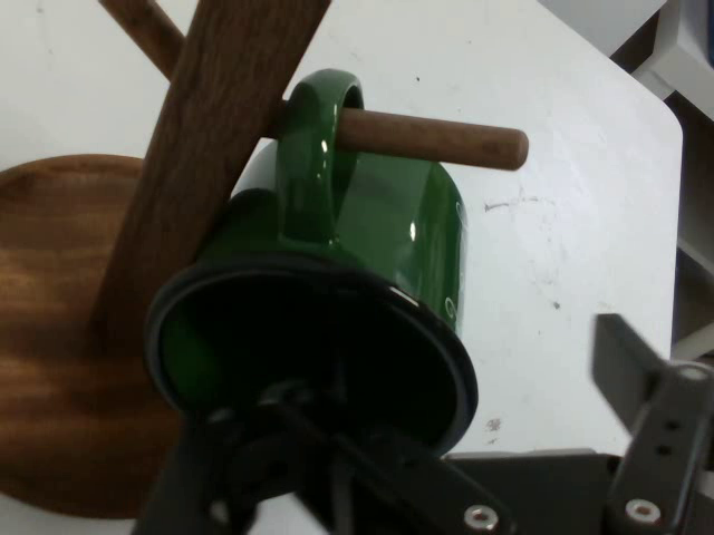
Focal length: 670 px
Operator: Report the depth value at the point at (x=665, y=496). In inches, please.
Robot: Close to 3.7 inches.
Operator: how far apart the point at (x=414, y=422) and the point at (x=432, y=130)
In inches, please.
Robot: Close to 3.6 inches.
Operator: Give me the range from the camera to the point at (x=432, y=130). In inches, please.
Robot: Depth: 5.9 inches.
Operator: Distance, the point at (x=81, y=91) to the point at (x=665, y=496), in inches?
Robot: About 11.6 inches apart.
Operator: Depth of the point at (x=414, y=422) from the viewer, in inches?
Robot: 7.9 inches.
Operator: Quick one: the point at (x=51, y=151) or the point at (x=173, y=261), which is farther out from the camera?
Robot: The more distant is the point at (x=51, y=151).
Operator: Distance of the point at (x=81, y=91) from camera < 8 inches? Return a boolean.
Robot: false
